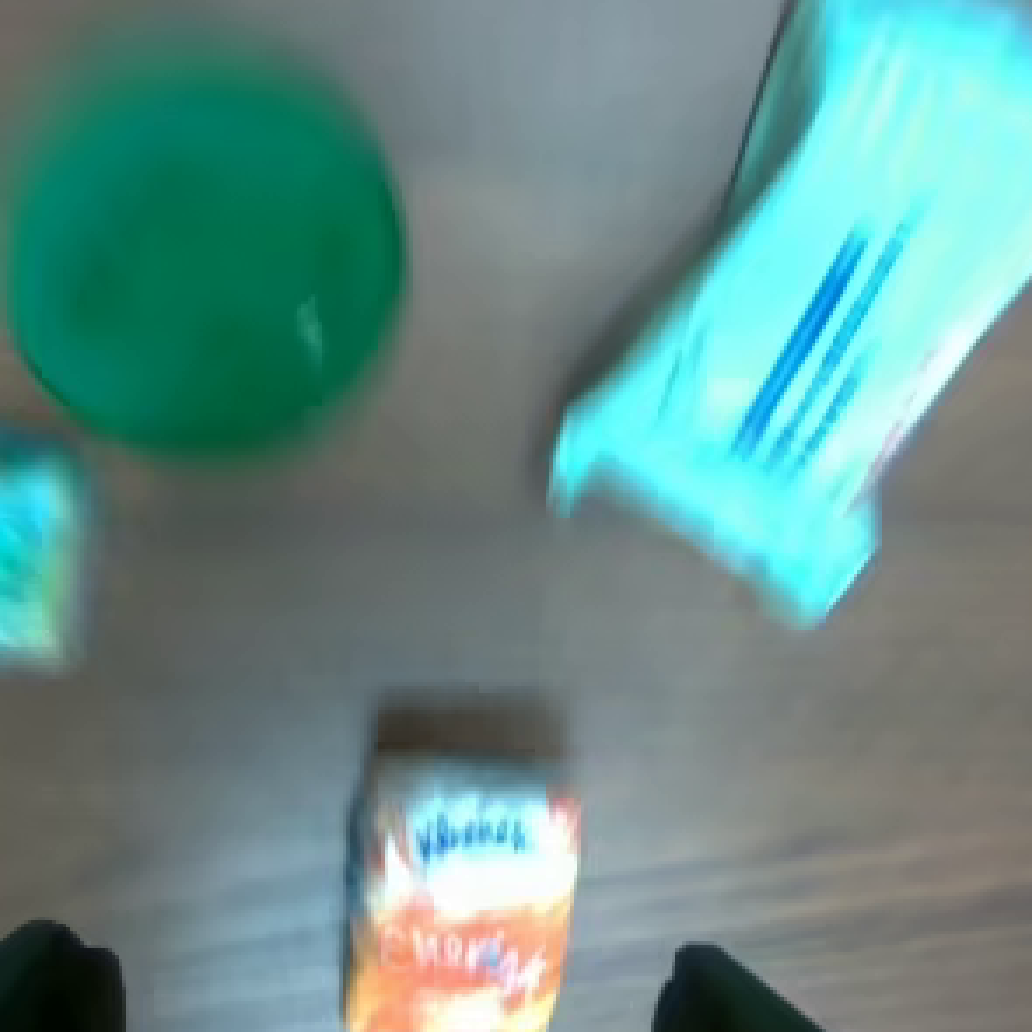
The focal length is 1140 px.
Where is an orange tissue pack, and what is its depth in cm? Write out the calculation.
Location: (467, 820)
Opposite edges: (351, 899), (567, 915)
Span in pixels = √((567 - 351)² + (915 - 899)²) = 217 px
Physical span ≈ 4.9 cm
Depth = focal length × physical span / span in pixels = 1140 × 4.9 / 217 = 25.7 cm
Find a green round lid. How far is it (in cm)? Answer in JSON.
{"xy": [194, 239], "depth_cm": 17.3}
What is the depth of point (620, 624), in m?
0.276
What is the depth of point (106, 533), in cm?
27.3
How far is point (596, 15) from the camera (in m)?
0.238
